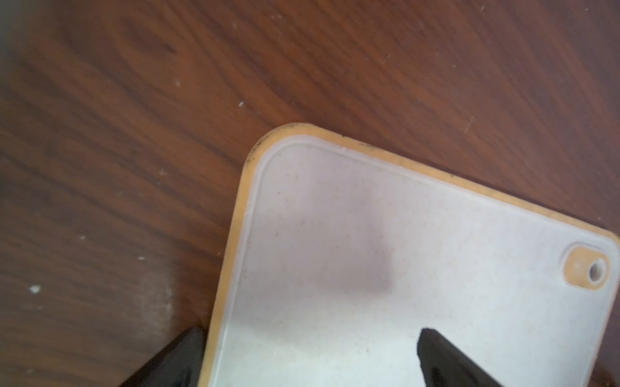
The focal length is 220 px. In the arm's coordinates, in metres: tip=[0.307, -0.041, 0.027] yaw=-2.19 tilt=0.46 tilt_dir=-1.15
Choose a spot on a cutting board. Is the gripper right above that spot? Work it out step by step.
Cutting board: pixel (373, 247)
Spot straight below the gripper: (304, 313)
Offset right in the image ≈ 0.035 m
Offset up in the image ≈ 0.029 m
Image right, in the arm's axes = (cos(yaw), sin(yaw)) = (cos(-2.19), sin(-2.19)) = (-0.580, -0.814)
Image up, in the arm's axes = (-sin(yaw), cos(yaw)) = (0.814, -0.580)
Move = offset right × image right + offset up × image up = 0.035 × (-0.580, -0.814) + 0.029 × (0.814, -0.580) = (0.003, -0.045) m
Goal = tip + move = (0.307, -0.041) + (0.003, -0.045) = (0.310, -0.086) m
Distance to move = √(0.003² + (-0.045)²) = 0.045 m
Lined up (within 0.02 m)? 0.045 ≥ 0.02, so no
